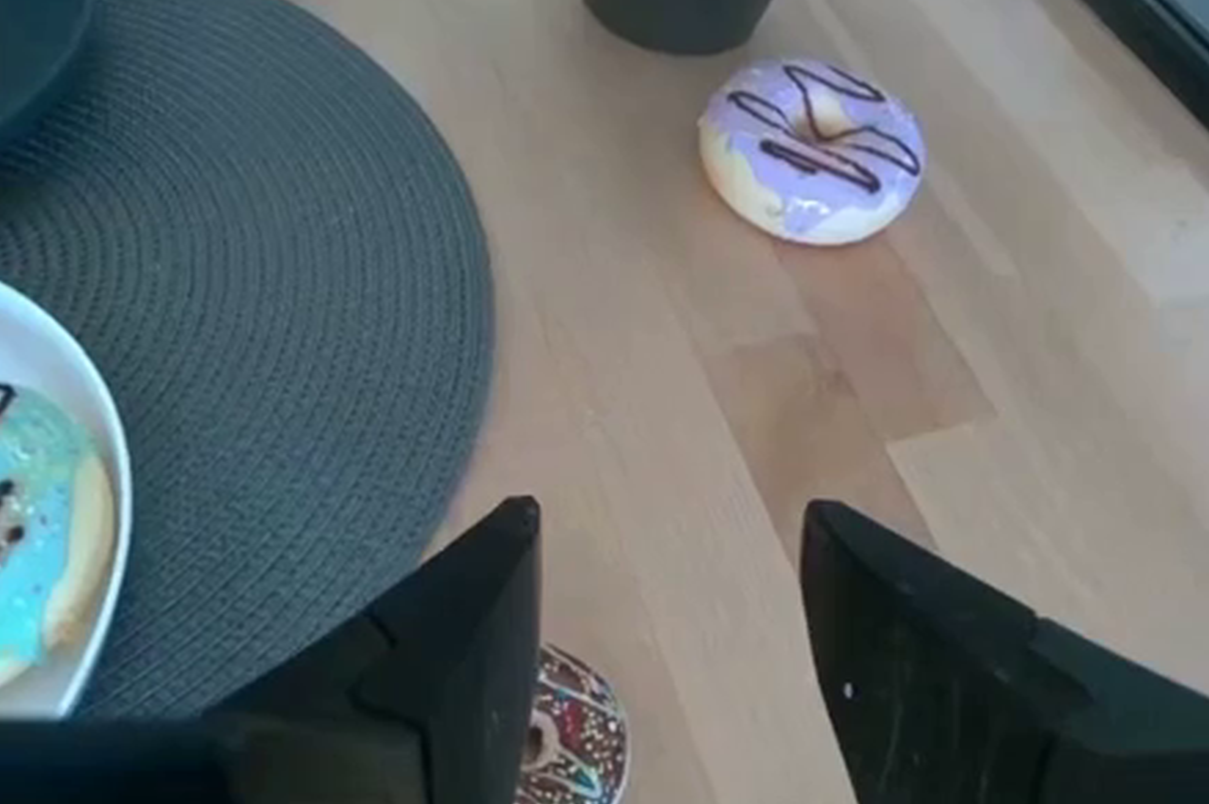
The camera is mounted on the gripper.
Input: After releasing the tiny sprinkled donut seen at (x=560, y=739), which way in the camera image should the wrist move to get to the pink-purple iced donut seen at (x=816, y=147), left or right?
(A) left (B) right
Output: (B)
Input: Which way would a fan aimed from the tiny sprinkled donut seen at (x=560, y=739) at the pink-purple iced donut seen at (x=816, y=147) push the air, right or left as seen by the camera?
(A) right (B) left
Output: (A)
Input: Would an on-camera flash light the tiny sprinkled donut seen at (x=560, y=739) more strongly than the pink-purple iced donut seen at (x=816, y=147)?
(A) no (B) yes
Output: (B)
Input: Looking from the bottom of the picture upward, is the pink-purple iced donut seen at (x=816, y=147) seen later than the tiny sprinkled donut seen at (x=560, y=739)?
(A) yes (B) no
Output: (A)
